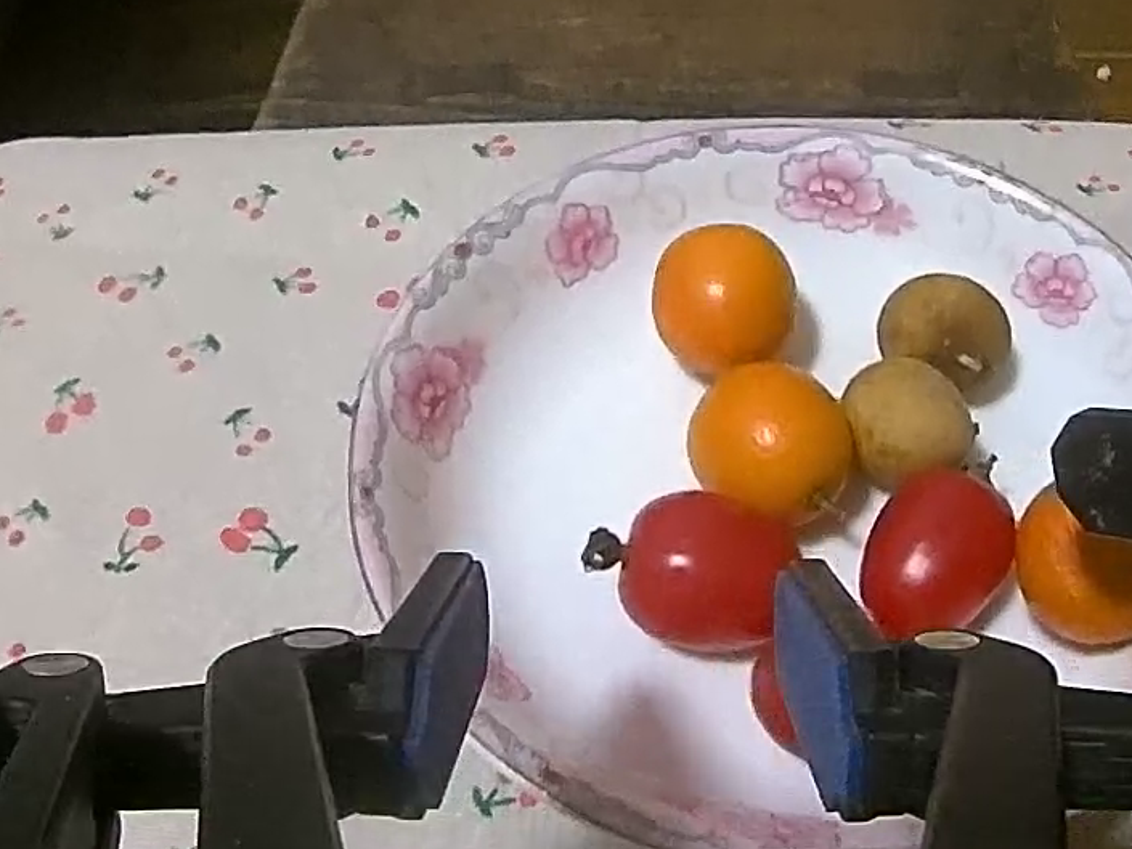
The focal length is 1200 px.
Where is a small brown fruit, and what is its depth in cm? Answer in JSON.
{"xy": [941, 318], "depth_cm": 25.8}
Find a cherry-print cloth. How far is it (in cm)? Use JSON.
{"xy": [66, 405], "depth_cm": 27.8}
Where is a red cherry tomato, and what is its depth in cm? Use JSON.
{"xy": [941, 549], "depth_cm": 22.0}
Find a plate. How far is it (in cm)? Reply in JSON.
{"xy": [522, 405], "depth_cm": 26.6}
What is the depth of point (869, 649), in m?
0.112
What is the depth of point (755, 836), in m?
0.185
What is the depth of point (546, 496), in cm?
25.3
